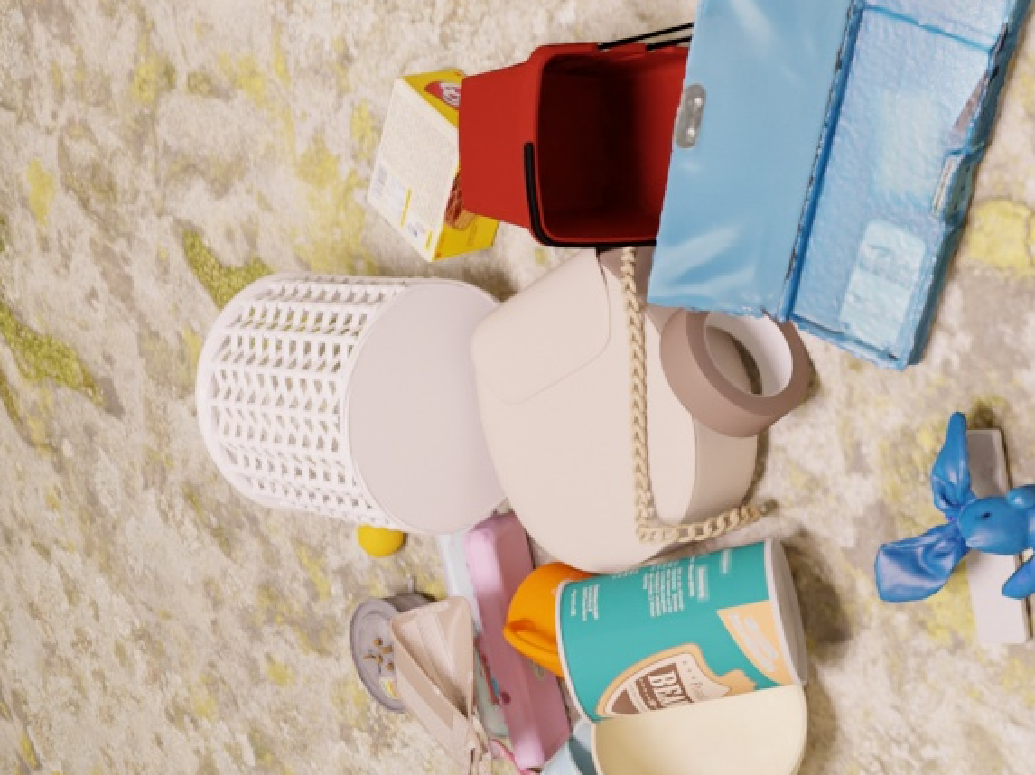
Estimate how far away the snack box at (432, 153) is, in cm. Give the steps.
Opposite edges: (404, 75), (448, 259)
Physical span: about 13.6 cm
Span in pixels = sqrt((448 - 404)^2 + (259 - 75)^2) = 189 px
Focal length: about 1660 px
Distance from the camera = focal length * physical span / span in pixels = 1660 * 13.6 / 189 = 119.4 cm
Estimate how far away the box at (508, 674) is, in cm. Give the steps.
Opposite edges: (481, 522), (536, 770)
Physical span: about 20.6 cm
Span in pixels = sqrt((536 - 481)^2 + (770 - 522)^2) = 254 px
Distance from the camera = focal length * physical span / span in pixels = 1660 * 20.6 / 254 = 134.6 cm
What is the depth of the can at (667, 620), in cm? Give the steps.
Opposite edges: (559, 653), (800, 609)
Physical span: about 16.2 cm
Span in pixels = sqrt((800 - 559)^2 + (653 - 609)^2) = 245 px
Distance from the camera = focal length * physical span / span in pixels = 1660 * 16.2 / 245 = 109.8 cm
